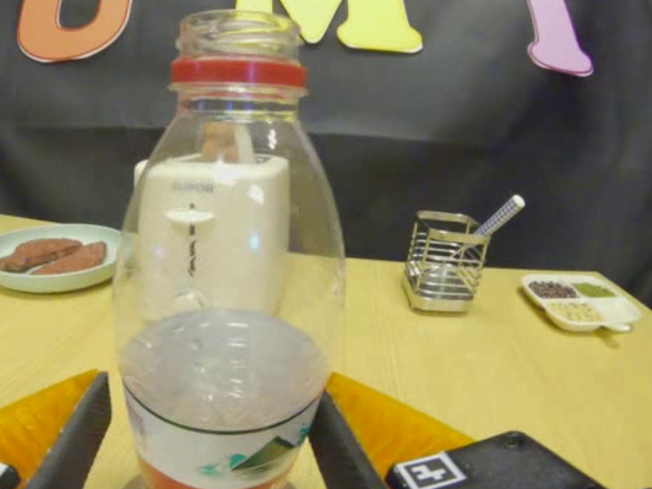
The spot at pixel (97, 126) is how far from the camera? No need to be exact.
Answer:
60 centimeters
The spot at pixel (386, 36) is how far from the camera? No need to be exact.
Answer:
57 centimeters
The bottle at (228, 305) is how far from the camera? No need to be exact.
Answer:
9 centimeters
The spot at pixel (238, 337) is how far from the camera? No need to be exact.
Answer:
9 centimeters
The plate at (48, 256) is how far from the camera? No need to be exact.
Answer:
39 centimeters
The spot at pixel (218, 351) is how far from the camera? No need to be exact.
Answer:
9 centimeters
